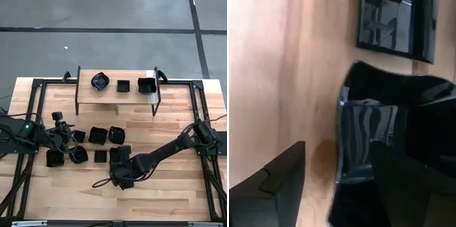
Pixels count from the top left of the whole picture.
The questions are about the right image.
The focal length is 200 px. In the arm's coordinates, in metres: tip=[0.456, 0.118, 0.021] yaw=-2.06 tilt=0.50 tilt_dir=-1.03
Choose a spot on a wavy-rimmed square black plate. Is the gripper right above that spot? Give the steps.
Wavy-rimmed square black plate: pixel (412, 126)
Going straight down, the gripper lands at: (325, 144)
Offset right in the image ~ 0.057 m
Offset up in the image ~ 0.011 m
Image right, in the arm's axes = (cos(yaw), sin(yaw)) = (cos(-2.06), sin(-2.06)) = (-0.470, -0.883)
Image up, in the arm's axes = (-sin(yaw), cos(yaw)) = (0.883, -0.470)
Move = offset right * image right + offset up * image up = 0.057 * (-0.470, -0.883) + 0.011 * (0.883, -0.470) = (-0.017, -0.056) m
Goal = tip + move = (0.456, 0.118) + (-0.017, -0.056) = (0.439, 0.062) m
Distance to move = sqrt((-0.017)**2 + (-0.056)**2) = 0.059 m
Lined up (within 0.02 m)? 0.059 >= 0.02, so no
